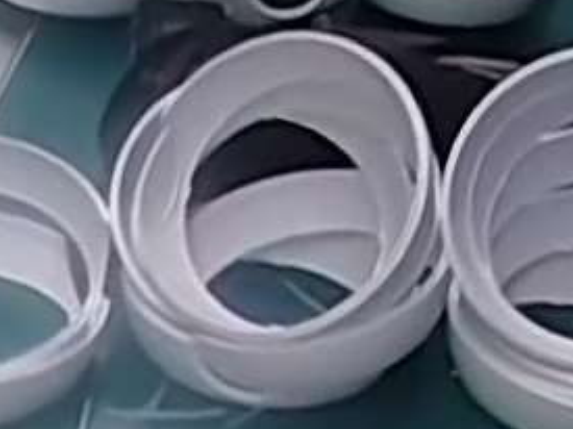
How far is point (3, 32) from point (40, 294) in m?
0.271

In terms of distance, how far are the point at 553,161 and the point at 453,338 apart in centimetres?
9.1

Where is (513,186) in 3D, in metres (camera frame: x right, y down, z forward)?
(0.095, -0.012, 0.634)

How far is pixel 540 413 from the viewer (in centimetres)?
56.5

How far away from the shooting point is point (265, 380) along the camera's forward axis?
562 mm

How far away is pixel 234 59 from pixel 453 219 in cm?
10.3

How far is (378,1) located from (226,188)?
25.5 centimetres

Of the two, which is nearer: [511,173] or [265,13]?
[511,173]

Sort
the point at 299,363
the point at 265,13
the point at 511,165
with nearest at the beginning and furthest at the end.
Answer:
the point at 299,363 < the point at 511,165 < the point at 265,13

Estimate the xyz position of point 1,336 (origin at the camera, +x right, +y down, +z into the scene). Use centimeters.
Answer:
(-11.8, 5.0, 62.0)

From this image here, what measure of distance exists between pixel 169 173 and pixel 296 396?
10.4 centimetres

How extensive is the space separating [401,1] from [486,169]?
288 mm

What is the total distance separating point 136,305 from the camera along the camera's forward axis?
574mm

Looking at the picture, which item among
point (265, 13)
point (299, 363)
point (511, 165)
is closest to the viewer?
point (299, 363)

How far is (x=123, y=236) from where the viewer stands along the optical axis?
57.3 centimetres

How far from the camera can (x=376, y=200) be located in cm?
63.1

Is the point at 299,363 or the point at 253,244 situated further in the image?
the point at 253,244

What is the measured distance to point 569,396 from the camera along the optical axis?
0.557m

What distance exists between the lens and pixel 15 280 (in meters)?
0.623

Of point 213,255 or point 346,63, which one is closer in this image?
point 346,63

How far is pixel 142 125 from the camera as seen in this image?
2.009 ft

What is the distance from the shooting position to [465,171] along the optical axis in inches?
23.05

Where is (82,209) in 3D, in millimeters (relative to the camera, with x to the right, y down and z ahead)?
(-82, -2, 604)
